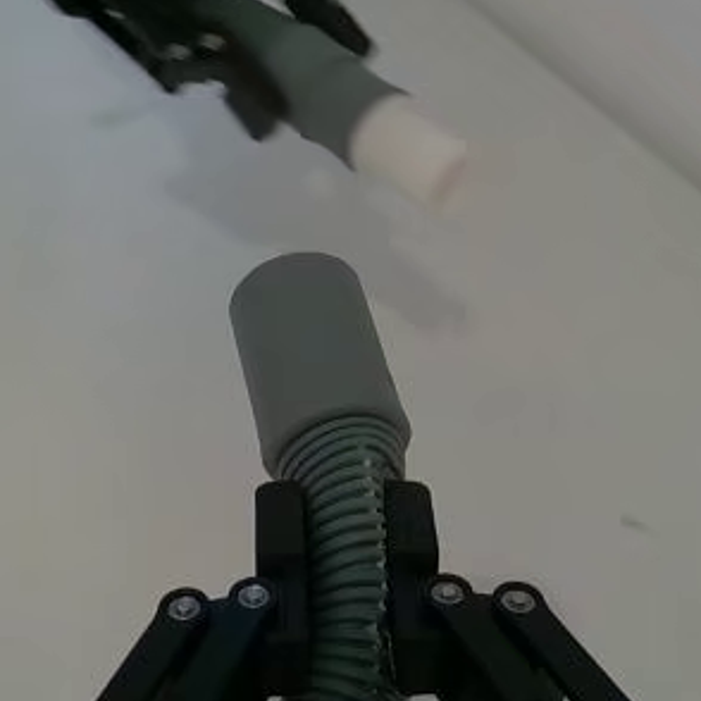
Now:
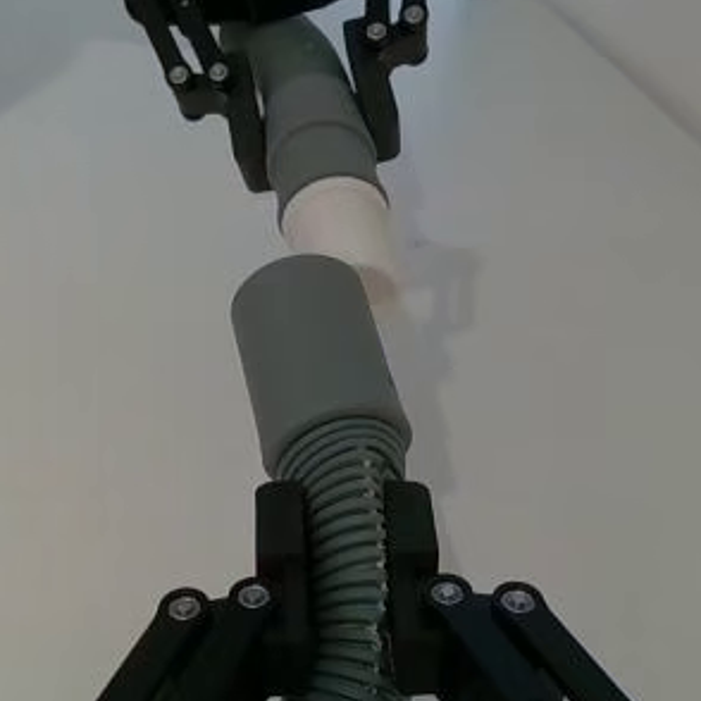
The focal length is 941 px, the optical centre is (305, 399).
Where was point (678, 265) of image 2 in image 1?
[479, 149]
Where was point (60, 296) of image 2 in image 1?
out of view
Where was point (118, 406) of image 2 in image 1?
out of view
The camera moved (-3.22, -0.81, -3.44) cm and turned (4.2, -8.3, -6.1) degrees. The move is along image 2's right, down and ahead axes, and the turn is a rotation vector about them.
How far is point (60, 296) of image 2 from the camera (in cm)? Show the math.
Same point in image 1: out of view, so can't triangulate
Depth by eye ~ 44.4 cm
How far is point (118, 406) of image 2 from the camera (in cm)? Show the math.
Same point in image 1: out of view, so can't triangulate
Depth by eye ~ 39.2 cm
